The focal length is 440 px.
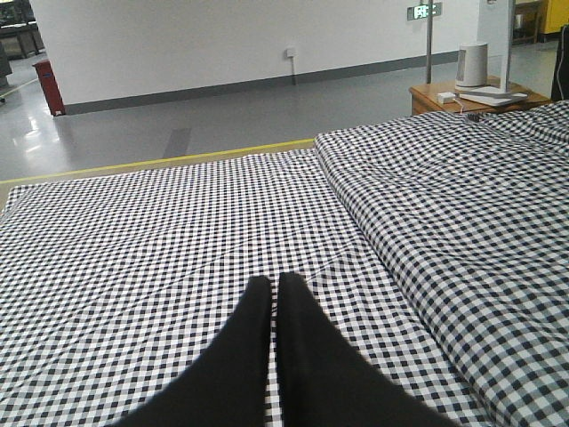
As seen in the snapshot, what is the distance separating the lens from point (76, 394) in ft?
2.208

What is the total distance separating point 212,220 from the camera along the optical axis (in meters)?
1.135

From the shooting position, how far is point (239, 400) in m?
0.064

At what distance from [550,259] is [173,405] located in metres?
0.771

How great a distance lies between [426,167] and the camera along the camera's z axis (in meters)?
1.109

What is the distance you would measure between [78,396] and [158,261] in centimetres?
35.3

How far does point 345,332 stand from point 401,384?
0.127 metres

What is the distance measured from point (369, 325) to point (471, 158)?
0.565 meters

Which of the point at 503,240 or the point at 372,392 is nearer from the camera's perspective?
the point at 372,392

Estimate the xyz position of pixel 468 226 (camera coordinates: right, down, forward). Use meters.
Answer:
(0.361, 0.059, 0.820)

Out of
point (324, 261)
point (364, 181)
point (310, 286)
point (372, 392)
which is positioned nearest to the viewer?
point (372, 392)

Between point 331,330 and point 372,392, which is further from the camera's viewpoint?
point 331,330

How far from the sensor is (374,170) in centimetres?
115.9

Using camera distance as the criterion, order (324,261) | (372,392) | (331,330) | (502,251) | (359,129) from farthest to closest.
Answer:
(359,129), (324,261), (502,251), (331,330), (372,392)

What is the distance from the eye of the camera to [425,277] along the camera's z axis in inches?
28.33

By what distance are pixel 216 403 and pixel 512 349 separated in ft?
1.970

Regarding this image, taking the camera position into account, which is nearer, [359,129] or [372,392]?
[372,392]

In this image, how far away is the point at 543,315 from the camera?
0.590m

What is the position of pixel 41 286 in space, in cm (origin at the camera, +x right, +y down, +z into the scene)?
(-50.4, 19.8, 95.9)

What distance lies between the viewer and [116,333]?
788mm

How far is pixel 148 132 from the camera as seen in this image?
387.3 centimetres

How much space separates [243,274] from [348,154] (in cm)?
54.2

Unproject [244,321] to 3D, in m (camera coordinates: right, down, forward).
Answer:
(-0.006, 0.026, 0.090)
